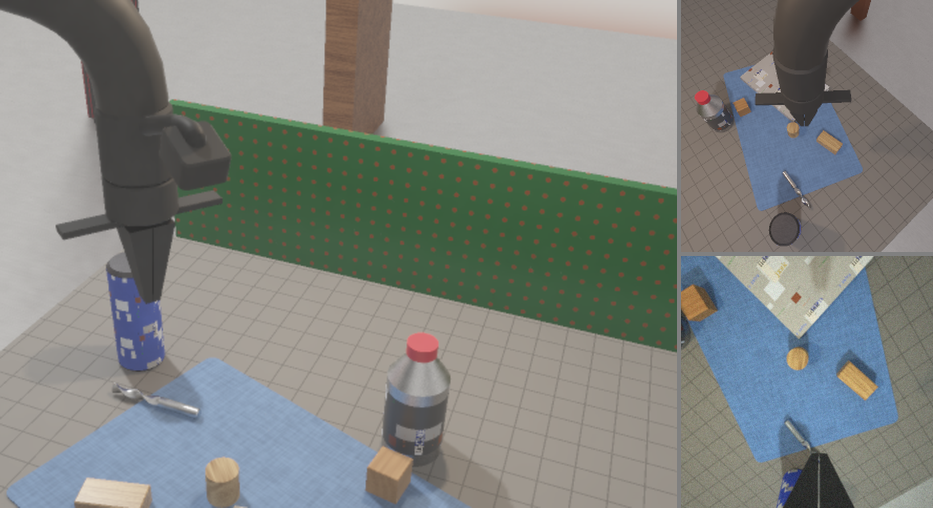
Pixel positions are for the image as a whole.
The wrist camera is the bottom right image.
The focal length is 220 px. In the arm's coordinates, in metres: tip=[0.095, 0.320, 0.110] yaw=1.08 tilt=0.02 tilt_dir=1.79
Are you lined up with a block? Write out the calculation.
Block: at (856, 380)
Going straight down, the gripper lands at: (817, 397)
Error right in the image ~ 0.061 m
Error up in the image ~ 0.034 m
Image right, in the arm's axes = (cos(yaw), sin(yaw)) = (cos(1.08), sin(1.08)) = (0.471, 0.882)
Image up, in the arm's axes = (-sin(yaw), cos(yaw)) = (-0.882, 0.471)
Move = error right * image right + error up * image up = 0.061 * (0.471, 0.882) + 0.034 * (-0.882, 0.471) = (-0.001, 0.070) m
Target = tip + move = (0.095, 0.320) + (-0.001, 0.070) = (0.094, 0.390) m
Distance to move = sqrt((-0.001)**2 + 0.070**2) = 0.070 m
Lined up (within 0.02 m)? 0.070 >= 0.02, so no
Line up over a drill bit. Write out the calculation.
Drill bit: at (799, 436)
Going straight down, the gripper lands at: (817, 397)
Error right in the image ~ -0.031 m
Error up in the image ~ -0.069 m
Image right, in the arm's axes = (cos(yaw), sin(yaw)) = (cos(1.08), sin(1.08)) = (0.471, 0.882)
Image up, in the arm's axes = (-sin(yaw), cos(yaw)) = (-0.882, 0.471)
Move = error right * image right + error up * image up = -0.031 * (0.471, 0.882) + (-0.069) * (-0.882, 0.471) = (0.046, -0.060) m
Target = tip + move = (0.095, 0.320) + (0.046, -0.060) = (0.141, 0.260) m
Distance to move = sqrt(0.046**2 + (-0.060)**2) = 0.076 m
Already lined up (within 0.02 m)? 0.076 >= 0.02, so no
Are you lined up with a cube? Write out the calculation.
Cube: at (695, 302)
Going straight down, the gripper lands at: (817, 397)
Error right in the image ~ -0.163 m
Error up in the image ~ 0.139 m
Image right, in the arm's axes = (cos(yaw), sin(yaw)) = (cos(1.08), sin(1.08)) = (0.471, 0.882)
Image up, in the arm's axes = (-sin(yaw), cos(yaw)) = (-0.882, 0.471)
Move = error right * image right + error up * image up = -0.163 * (0.471, 0.882) + 0.139 * (-0.882, 0.471) = (-0.199, -0.078) m
Target = tip + move = (0.095, 0.320) + (-0.199, -0.078) = (-0.104, 0.242) m
Distance to move = sqrt((-0.199)**2 + (-0.078)**2) = 0.214 m
Lined up (within 0.02 m)? 0.214 >= 0.02, so no
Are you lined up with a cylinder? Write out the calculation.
Cylinder: at (797, 358)
Going straight down, the gripper lands at: (817, 397)
Error right in the image ~ -0.029 m
Error up in the image ~ 0.067 m
Image right, in the arm's axes = (cos(yaw), sin(yaw)) = (cos(1.08), sin(1.08)) = (0.471, 0.882)
Image up, in the arm's axes = (-sin(yaw), cos(yaw)) = (-0.882, 0.471)
Move = error right * image right + error up * image up = -0.029 * (0.471, 0.882) + 0.067 * (-0.882, 0.471) = (-0.073, 0.006) m
Target = tip + move = (0.095, 0.320) + (-0.073, 0.006) = (0.022, 0.326) m
Distance to move = sqrt((-0.073)**2 + 0.006**2) = 0.073 m
Lined up (within 0.02 m)? 0.073 >= 0.02, so no
